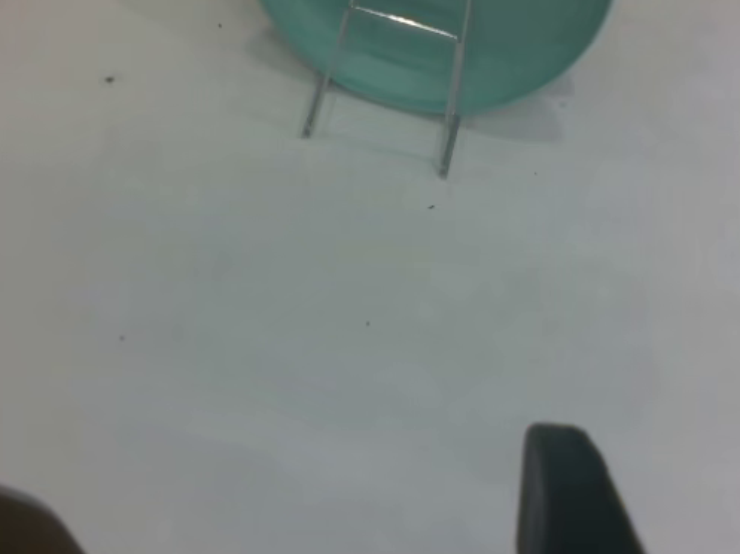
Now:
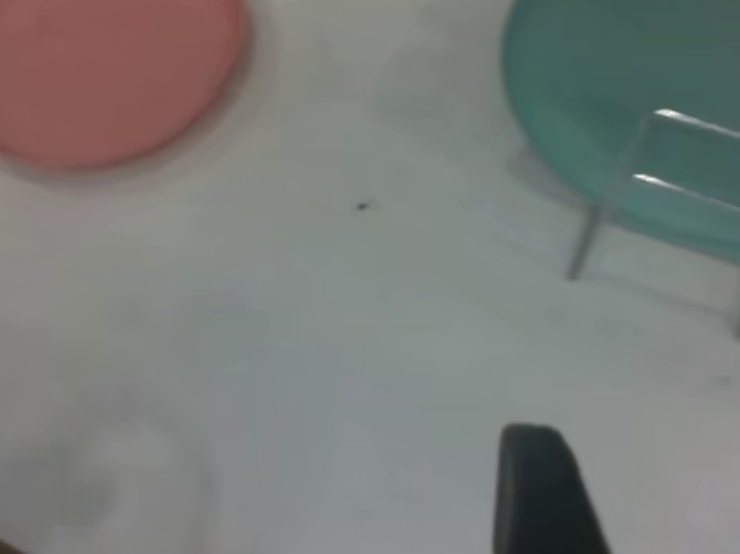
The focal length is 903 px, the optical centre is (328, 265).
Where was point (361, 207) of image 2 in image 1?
[107, 79]
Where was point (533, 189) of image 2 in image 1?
[267, 65]
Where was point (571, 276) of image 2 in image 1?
[303, 133]
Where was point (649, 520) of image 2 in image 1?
[378, 317]
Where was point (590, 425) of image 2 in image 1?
[326, 248]
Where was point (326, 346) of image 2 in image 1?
[80, 198]
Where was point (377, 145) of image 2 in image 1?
[120, 26]
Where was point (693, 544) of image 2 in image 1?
[413, 332]
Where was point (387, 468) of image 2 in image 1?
[146, 296]
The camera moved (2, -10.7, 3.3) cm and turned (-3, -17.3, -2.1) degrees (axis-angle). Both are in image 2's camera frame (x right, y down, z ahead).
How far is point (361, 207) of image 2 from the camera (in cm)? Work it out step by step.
In image 1: (107, 79)
Lens distortion: small
Corrected for the turn = (107, 79) rotated by (3, 17.3, 2.1) degrees = (391, 31)
Parallax in y = 31 - 207 = -176 px
Pixels from centre = 31 - 265 = -234 px
Depth = (focal length × move down - pixels from centre × move ahead) / parallax = (903 × (-10.7) - (-234) × 3.3) / (-176) = (-9662.1 - (-772.2)) / (-176) = -8889.9 / (-176) = 50.5 cm
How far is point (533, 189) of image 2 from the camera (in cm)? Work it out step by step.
In image 1: (267, 65)
Lens distortion: small
Corrected for the turn = (267, 65) rotated by (3, 17.3, 2.1) degrees = (553, 11)
Parallax in y = 11 - 189 = -178 px
Pixels from centre = 11 - 265 = -254 px
Depth = (focal length × move down - pixels from centre × move ahead) / parallax = (903 × (-10.7) - (-254) × 3.3) / (-178) = (-9662.1 - (-838.2)) / (-178) = -8823.9 / (-178) = 49.6 cm
